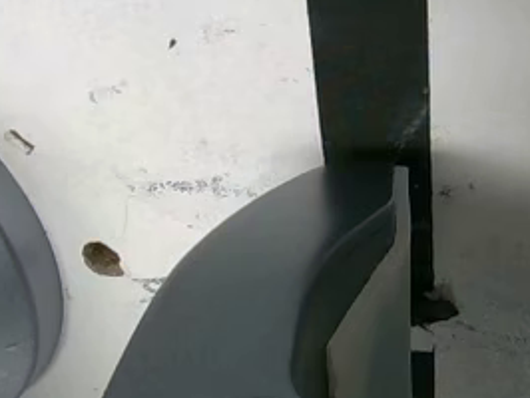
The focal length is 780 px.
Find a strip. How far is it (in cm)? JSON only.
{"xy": [359, 10], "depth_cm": 12.1}
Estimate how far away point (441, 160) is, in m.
0.13
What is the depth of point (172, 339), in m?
0.08
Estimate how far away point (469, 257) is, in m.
0.14
